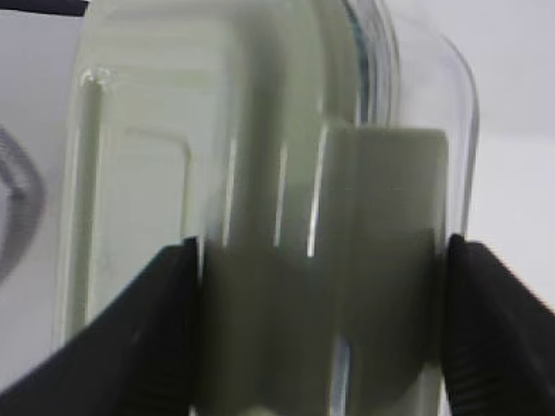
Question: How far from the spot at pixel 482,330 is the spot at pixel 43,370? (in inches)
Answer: around 2.2 inches

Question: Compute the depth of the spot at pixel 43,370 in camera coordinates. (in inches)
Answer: around 3.3 inches

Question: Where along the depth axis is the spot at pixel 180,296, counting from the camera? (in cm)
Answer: around 10.2 centimetres

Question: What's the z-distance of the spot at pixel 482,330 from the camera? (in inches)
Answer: around 3.7 inches

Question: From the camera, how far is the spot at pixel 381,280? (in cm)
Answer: around 11.3 centimetres

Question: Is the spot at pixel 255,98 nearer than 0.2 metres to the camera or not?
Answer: yes

